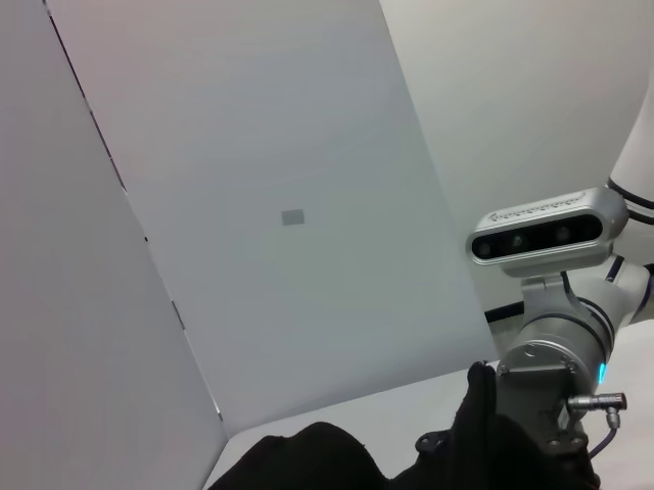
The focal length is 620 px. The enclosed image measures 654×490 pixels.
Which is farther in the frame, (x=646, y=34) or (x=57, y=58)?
(x=646, y=34)

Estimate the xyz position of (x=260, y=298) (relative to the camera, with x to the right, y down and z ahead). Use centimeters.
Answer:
(-8.7, 7.4, 90.0)

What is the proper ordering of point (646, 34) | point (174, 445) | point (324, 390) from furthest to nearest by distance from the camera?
point (646, 34)
point (324, 390)
point (174, 445)

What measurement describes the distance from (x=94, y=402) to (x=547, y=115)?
1881 millimetres

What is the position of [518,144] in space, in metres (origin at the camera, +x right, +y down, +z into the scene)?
(0.683, -0.358, 2.159)

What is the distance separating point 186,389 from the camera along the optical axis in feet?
2.856

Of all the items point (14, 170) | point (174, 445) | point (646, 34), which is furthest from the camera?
point (646, 34)

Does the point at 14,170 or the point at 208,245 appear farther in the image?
the point at 208,245

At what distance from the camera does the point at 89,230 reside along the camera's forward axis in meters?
0.764

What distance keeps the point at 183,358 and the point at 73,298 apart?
9.52 inches

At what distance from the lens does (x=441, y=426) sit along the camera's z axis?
2.412 ft

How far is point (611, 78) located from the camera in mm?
2085

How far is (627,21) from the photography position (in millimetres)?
2047

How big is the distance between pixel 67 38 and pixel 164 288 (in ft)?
1.197

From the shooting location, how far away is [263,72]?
0.835 metres

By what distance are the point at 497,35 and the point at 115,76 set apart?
5.191ft

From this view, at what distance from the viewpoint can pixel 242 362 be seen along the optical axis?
92.2cm

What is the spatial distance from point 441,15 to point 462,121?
35.7 cm

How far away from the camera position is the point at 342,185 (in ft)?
2.803

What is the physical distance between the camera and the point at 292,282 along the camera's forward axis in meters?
0.889

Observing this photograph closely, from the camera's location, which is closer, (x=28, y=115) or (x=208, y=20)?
(x=28, y=115)

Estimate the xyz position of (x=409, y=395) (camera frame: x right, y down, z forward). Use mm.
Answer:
(120, 199, 839)

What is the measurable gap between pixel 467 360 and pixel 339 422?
7.88 inches
